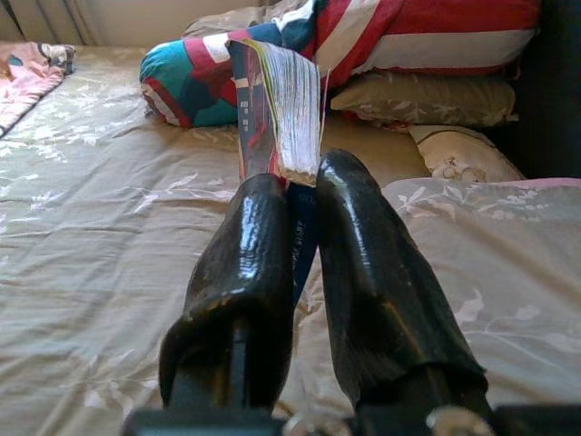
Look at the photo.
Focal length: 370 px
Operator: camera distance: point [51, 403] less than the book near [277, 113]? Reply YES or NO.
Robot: NO
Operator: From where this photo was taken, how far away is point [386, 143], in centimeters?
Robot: Close to 84.1 centimeters.
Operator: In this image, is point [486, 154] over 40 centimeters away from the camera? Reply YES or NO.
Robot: YES
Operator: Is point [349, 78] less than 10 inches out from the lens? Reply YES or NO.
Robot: NO
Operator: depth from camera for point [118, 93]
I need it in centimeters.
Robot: 102.2 centimeters.
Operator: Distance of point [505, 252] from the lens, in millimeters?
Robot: Estimated at 445 millimeters.
